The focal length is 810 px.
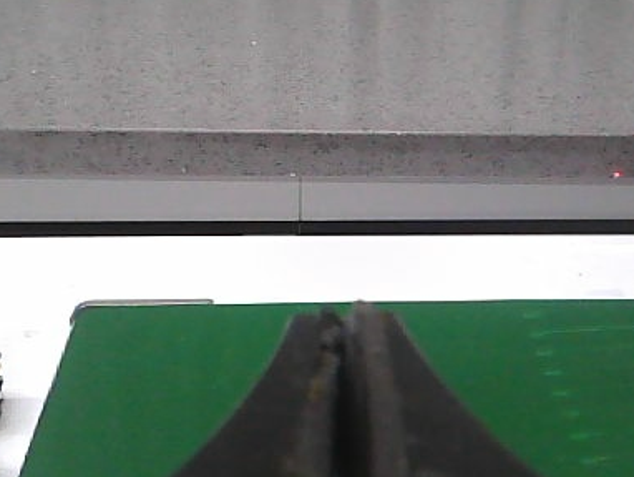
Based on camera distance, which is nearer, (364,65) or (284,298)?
(284,298)

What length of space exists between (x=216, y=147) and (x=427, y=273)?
0.612ft

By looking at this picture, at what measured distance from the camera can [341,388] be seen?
111mm

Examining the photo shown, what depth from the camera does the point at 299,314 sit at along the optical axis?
120 millimetres

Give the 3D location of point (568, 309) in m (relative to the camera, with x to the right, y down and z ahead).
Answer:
(0.146, 0.041, 0.474)

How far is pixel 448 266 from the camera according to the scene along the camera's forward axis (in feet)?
2.06

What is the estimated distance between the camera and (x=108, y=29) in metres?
0.79

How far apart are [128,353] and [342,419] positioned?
35.2 centimetres

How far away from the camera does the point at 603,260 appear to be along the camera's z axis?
2.099 ft

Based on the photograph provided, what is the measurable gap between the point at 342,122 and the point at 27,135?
0.23m

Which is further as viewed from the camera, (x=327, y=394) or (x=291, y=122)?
(x=291, y=122)

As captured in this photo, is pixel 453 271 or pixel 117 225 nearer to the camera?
pixel 453 271

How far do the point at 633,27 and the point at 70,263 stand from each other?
60.4cm

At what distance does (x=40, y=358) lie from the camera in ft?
1.77

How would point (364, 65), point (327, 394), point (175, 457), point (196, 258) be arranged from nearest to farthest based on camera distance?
point (327, 394)
point (175, 457)
point (196, 258)
point (364, 65)

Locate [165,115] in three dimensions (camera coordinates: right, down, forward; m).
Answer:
(-0.117, -0.095, 0.625)

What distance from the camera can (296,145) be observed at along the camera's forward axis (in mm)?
615

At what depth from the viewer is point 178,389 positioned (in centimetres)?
42.1

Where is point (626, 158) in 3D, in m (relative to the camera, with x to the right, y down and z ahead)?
(0.241, -0.062, 0.626)

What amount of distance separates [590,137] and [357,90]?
0.627 ft

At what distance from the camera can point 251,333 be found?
458 mm

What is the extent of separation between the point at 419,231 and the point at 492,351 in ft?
0.78

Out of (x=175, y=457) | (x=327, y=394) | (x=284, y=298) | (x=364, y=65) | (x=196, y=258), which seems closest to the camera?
(x=327, y=394)
